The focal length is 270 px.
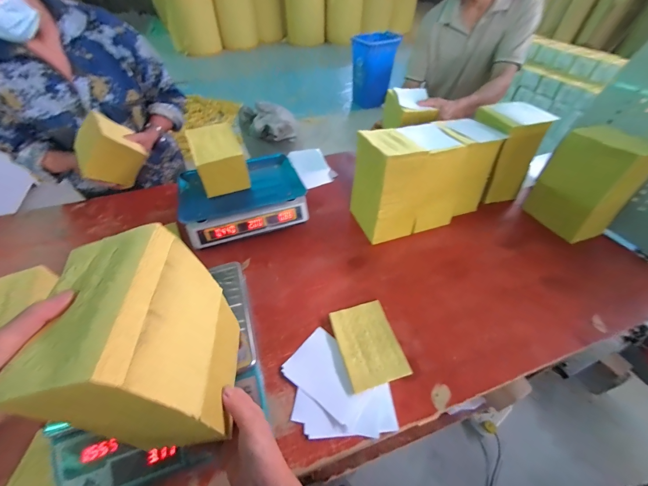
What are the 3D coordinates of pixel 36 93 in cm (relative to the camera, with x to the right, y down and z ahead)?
(-78.1, -40.7, 74.0)

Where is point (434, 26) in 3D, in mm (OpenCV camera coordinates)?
(420, -824, 1035)

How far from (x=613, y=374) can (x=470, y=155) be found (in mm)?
1233

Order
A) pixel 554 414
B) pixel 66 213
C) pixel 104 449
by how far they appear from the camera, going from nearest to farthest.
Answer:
1. pixel 104 449
2. pixel 66 213
3. pixel 554 414

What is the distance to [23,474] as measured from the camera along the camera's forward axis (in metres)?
0.42

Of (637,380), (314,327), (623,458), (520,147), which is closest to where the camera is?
(314,327)

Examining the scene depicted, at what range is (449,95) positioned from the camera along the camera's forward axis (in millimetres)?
1087

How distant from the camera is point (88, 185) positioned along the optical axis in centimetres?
92.3

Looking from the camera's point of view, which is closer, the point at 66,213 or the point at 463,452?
the point at 66,213

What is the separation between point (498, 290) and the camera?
0.63 metres

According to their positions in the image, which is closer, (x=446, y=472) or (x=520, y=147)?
(x=520, y=147)

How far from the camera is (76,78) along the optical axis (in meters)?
0.77

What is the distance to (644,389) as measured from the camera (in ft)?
3.45

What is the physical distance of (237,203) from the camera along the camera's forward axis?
2.392ft

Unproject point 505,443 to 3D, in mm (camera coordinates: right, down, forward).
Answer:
(868, 961, 1302)

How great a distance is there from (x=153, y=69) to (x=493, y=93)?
1.12 meters

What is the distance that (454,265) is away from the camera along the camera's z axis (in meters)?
0.68

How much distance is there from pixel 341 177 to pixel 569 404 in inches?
54.98

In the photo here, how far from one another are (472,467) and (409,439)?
47.9 centimetres

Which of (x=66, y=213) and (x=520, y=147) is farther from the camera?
(x=66, y=213)

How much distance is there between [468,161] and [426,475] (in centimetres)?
129.7

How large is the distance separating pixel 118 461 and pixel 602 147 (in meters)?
1.07

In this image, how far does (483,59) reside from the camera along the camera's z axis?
998mm
